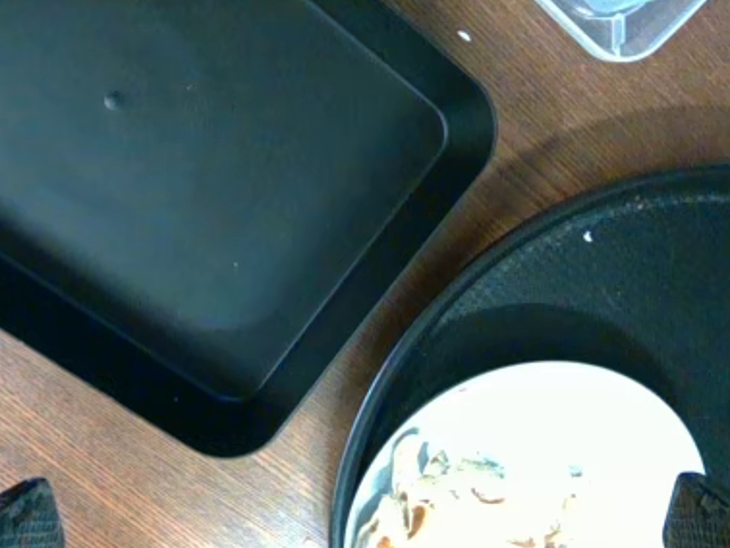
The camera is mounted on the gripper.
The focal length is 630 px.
Is the shallow black tray at pixel (118,155) still farther away than 420 mm along the line the tool tip is pointing? Write 1 for yes and 0 for no. 0
In order to align with the plate at pixel (599,425), should the arm translate left or right? Should be right.
What's the remaining forward stroke to the plate at pixel (599,425)? In mm, please. No need to be exact. That'd be 183 mm.
To line the hand up with the shallow black tray at pixel (118,155), how far left or right, and how far up or down? In mm, please. No need to be exact. Adjust 108 mm to the left and 6 mm up.
